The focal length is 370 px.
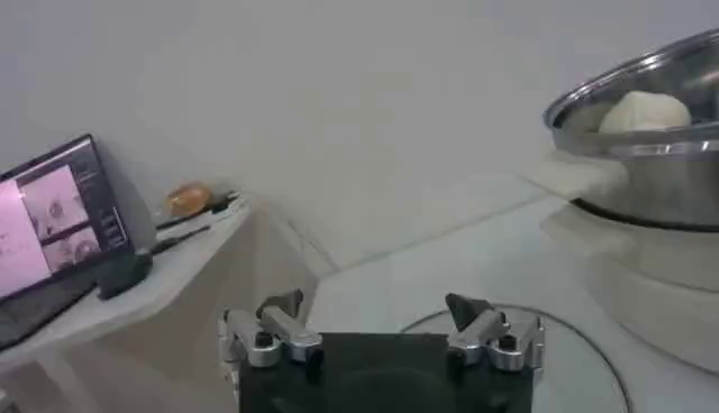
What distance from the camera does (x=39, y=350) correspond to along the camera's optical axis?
45.0 cm

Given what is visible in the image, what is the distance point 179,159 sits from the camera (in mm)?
723

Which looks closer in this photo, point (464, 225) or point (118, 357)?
point (464, 225)

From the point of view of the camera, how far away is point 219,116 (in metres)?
0.689

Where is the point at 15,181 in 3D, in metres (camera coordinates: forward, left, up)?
(0.752, 0.705, 0.062)

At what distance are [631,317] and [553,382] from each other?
0.094 m

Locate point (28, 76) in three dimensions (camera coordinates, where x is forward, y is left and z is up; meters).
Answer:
(0.702, 0.632, 0.256)

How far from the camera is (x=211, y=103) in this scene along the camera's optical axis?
2.245ft

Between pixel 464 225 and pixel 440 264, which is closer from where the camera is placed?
pixel 440 264

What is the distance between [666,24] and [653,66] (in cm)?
28.0

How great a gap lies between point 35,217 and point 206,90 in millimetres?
449

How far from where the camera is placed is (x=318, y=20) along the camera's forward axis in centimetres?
62.4

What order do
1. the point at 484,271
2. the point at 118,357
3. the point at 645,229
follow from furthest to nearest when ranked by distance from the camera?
the point at 118,357 > the point at 484,271 > the point at 645,229

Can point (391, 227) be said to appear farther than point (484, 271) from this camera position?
Yes

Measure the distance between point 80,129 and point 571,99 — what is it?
84.7 cm

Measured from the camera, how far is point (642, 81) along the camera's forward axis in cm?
40.7

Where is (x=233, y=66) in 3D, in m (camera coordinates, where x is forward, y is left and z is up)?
(0.660, 0.228, 0.259)

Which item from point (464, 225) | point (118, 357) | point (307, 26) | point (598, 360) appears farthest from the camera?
point (118, 357)

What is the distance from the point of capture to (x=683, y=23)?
0.582 metres

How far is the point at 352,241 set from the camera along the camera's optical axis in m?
0.742

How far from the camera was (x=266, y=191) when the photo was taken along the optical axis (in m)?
0.726

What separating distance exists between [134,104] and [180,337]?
0.508m

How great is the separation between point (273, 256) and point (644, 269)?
625mm
